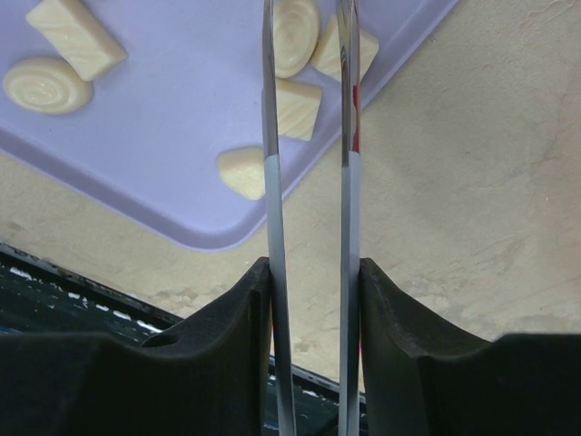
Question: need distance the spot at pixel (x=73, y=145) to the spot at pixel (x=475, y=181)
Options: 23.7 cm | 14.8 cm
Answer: 23.7 cm

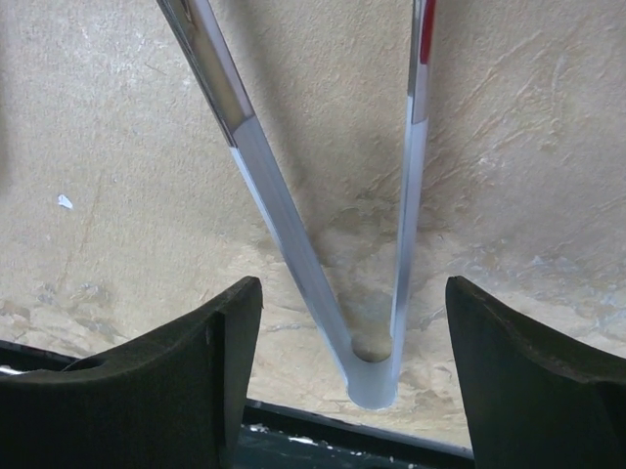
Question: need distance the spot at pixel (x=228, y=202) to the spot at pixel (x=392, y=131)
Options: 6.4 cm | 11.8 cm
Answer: 6.4 cm

